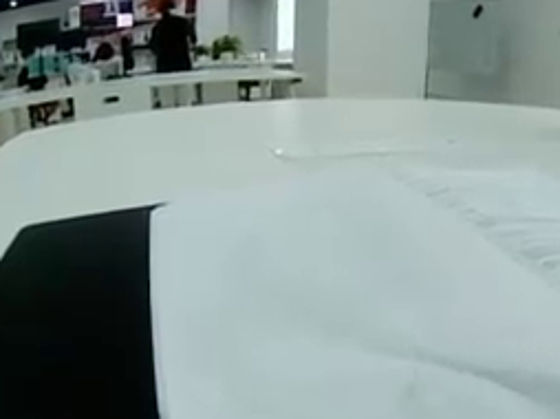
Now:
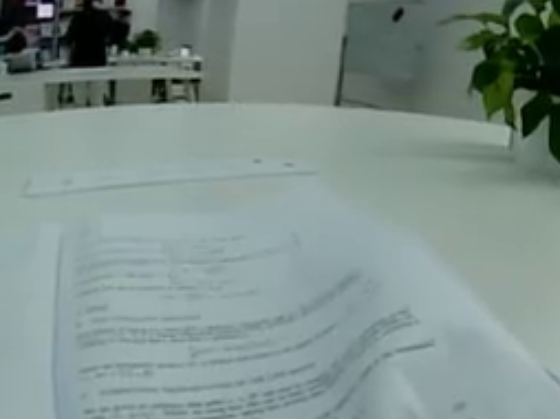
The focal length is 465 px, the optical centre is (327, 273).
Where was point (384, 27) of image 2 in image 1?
[464, 24]
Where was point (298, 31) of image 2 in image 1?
[386, 31]
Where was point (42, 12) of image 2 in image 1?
[122, 21]
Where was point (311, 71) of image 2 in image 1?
[400, 68]
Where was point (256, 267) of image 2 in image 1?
[532, 198]
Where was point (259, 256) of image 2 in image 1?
[527, 193]
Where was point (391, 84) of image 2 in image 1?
[475, 79]
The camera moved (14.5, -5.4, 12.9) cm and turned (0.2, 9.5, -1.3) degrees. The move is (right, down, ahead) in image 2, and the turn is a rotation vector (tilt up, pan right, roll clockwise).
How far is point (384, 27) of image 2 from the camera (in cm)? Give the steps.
Same point in image 1: (464, 24)
Lens distortion: too large to triangulate
Depth ≈ 303.1 cm
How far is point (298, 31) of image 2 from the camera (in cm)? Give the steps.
Same point in image 1: (386, 31)
Lens distortion: too large to triangulate
Depth ≈ 257.7 cm
